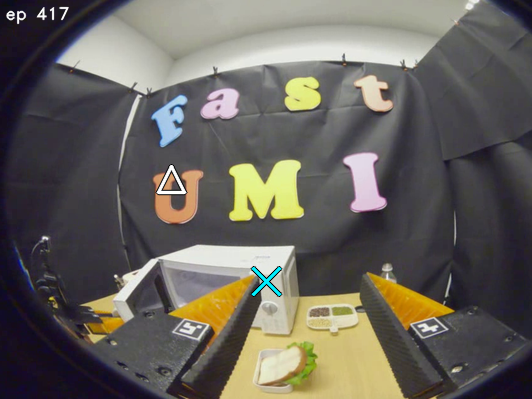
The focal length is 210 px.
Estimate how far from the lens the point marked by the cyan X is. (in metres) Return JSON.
{"result_m": 0.467}

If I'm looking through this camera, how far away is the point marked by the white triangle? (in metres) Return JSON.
{"result_m": 1.011}

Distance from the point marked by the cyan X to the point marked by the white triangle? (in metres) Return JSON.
{"result_m": 0.822}

